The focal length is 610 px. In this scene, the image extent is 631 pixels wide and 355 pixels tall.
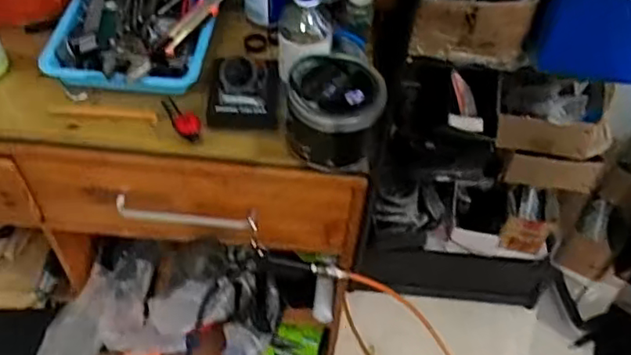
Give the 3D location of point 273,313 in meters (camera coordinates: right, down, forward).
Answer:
(-0.077, 0.251, 1.131)

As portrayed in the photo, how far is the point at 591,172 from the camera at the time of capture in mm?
1212

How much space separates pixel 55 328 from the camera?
119.0cm

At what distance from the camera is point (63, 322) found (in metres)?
1.184

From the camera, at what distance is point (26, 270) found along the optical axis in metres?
1.157

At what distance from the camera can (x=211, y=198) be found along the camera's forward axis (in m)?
0.870

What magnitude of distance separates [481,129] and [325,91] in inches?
19.11

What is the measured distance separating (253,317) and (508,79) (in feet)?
2.156

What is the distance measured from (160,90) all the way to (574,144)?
0.748 m

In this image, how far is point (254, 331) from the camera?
1.126 meters

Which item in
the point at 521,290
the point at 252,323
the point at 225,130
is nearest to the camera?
the point at 225,130

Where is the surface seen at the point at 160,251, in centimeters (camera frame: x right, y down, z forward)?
(-29.7, 14.2, 117.5)

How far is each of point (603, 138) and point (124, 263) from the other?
3.056 ft

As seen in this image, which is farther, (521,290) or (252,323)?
(521,290)

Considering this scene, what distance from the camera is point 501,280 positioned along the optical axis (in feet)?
4.760

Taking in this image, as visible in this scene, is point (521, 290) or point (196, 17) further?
point (521, 290)

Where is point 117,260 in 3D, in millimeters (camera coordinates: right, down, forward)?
(-374, 158, 1159)

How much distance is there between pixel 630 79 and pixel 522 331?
27.40 inches

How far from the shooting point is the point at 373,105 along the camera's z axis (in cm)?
76.5

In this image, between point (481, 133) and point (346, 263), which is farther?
point (481, 133)

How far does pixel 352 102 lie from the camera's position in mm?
769

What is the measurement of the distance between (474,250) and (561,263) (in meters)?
0.236

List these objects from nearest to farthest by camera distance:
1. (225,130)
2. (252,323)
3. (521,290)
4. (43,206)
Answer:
(225,130)
(43,206)
(252,323)
(521,290)
